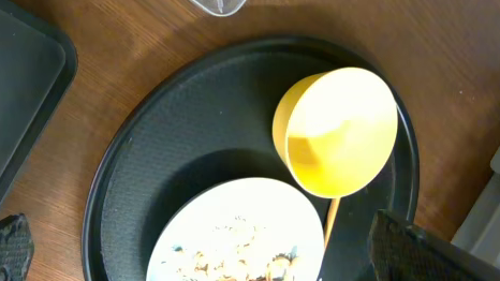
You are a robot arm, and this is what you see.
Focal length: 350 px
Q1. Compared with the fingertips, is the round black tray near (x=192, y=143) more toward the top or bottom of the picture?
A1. top

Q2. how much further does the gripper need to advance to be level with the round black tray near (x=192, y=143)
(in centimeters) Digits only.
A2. 20.2

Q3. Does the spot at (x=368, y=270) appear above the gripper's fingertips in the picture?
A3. no

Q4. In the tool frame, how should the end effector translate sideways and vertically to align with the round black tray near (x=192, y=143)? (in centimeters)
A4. 1.0 left, 9.7 down

